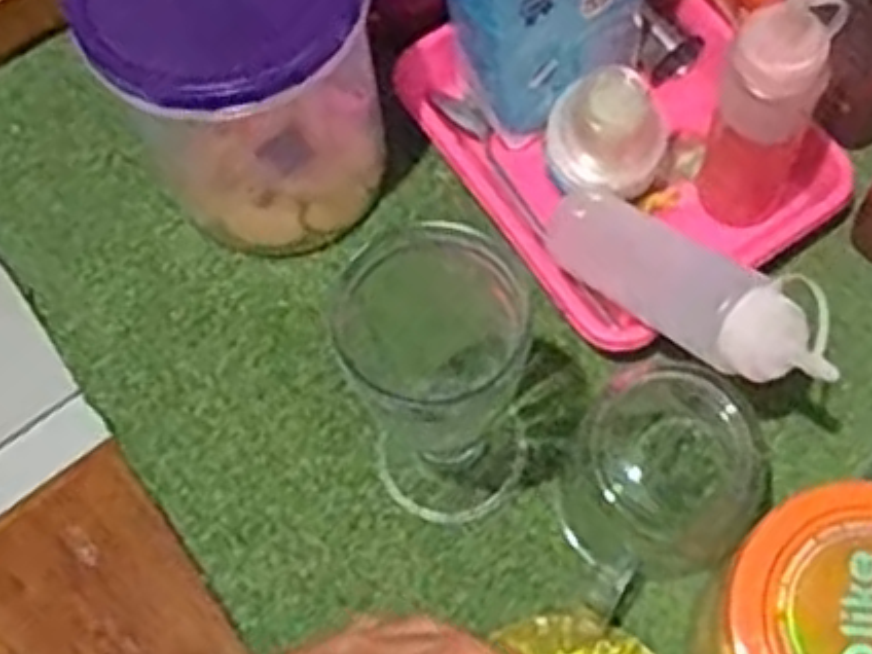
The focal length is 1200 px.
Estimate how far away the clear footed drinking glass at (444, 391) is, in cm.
55.3
